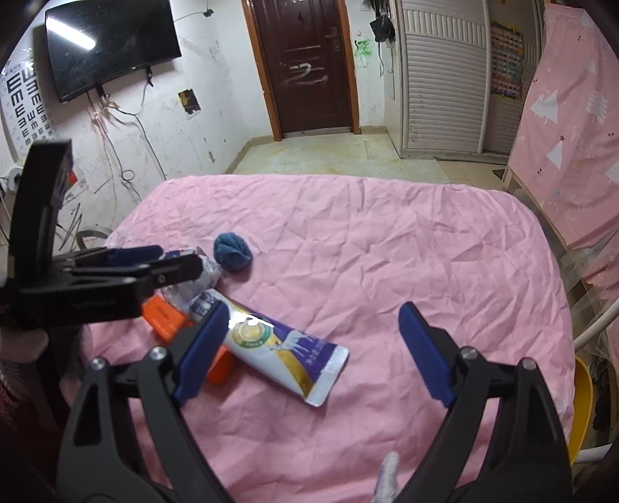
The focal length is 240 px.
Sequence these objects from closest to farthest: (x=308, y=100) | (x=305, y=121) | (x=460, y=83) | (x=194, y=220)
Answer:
1. (x=194, y=220)
2. (x=460, y=83)
3. (x=308, y=100)
4. (x=305, y=121)

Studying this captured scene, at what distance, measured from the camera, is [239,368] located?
0.451 feet

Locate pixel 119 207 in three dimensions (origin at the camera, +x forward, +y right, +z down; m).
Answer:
(0.838, -0.914, -0.172)

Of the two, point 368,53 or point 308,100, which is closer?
point 368,53

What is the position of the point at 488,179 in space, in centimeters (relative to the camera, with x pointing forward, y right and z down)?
(145.4, 136.9, -50.8)

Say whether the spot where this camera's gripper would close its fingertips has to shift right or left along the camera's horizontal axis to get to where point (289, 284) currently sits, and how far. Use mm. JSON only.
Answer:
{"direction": "left", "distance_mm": 20}

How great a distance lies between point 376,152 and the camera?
1884 millimetres

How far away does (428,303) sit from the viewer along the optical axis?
15.3cm

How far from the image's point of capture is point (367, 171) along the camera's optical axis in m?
1.692

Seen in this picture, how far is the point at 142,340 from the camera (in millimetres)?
156

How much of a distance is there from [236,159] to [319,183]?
210.2 centimetres

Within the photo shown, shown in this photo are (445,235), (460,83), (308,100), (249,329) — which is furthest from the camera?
(308,100)

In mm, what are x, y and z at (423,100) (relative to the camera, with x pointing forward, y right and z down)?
(1375, 798, -1048)

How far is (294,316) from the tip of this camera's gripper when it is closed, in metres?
0.042

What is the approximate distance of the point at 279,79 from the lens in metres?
1.902

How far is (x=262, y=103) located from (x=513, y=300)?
2.511 meters

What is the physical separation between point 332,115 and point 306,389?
2461 millimetres

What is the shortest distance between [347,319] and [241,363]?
0.079m

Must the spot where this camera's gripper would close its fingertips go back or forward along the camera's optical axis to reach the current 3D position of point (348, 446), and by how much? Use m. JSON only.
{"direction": "back", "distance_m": 0.037}

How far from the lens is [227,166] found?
6.370ft

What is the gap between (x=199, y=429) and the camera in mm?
107

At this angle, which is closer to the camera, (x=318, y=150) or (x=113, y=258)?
(x=113, y=258)

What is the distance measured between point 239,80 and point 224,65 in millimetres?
237

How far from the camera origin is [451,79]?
1196mm

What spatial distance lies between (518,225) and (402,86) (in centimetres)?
165.0

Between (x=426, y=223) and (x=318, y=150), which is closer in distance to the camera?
(x=426, y=223)

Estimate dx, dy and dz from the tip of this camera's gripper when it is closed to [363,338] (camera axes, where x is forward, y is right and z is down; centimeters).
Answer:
(1.7, 3.2, 2.6)
